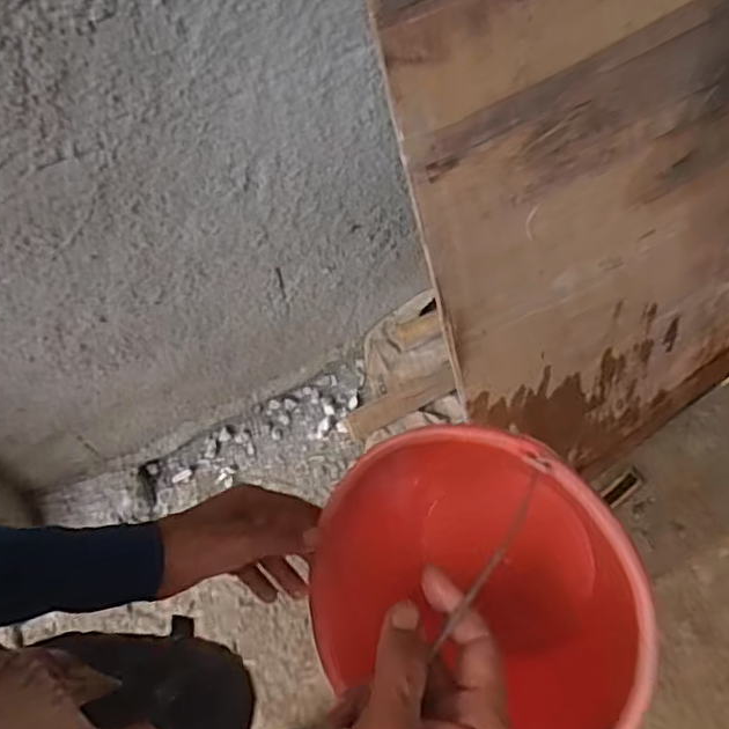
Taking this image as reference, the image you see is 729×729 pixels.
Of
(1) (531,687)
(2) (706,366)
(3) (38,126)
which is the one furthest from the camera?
(2) (706,366)

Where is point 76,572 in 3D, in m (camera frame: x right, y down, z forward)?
(-0.201, 0.141, 0.503)

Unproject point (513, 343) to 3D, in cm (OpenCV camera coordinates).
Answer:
(24.2, -4.0, 110.8)

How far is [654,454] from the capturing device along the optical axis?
1454 millimetres

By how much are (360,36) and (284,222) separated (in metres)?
0.342

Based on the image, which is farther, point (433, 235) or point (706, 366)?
point (706, 366)

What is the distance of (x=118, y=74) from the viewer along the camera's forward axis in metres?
0.726

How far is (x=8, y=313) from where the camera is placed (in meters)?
0.957

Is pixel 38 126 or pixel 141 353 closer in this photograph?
pixel 38 126

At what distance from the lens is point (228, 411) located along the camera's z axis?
149.7 cm

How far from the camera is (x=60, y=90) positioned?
28.11 inches

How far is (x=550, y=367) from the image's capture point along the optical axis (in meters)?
1.187

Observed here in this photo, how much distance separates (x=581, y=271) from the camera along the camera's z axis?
1085 millimetres

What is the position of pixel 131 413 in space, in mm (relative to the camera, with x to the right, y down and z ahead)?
(-446, 86, 1331)

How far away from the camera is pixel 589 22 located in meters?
0.825

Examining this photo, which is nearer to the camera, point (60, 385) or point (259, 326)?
point (60, 385)

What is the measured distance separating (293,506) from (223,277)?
62.1 centimetres

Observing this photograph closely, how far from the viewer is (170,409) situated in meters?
1.382

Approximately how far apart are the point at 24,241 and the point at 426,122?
54.3cm

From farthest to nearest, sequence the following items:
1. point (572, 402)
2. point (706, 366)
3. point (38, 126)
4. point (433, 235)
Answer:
point (706, 366), point (572, 402), point (433, 235), point (38, 126)

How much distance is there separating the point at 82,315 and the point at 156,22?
1.619 ft

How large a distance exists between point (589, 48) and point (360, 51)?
30.5cm

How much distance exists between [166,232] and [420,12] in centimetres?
47.3
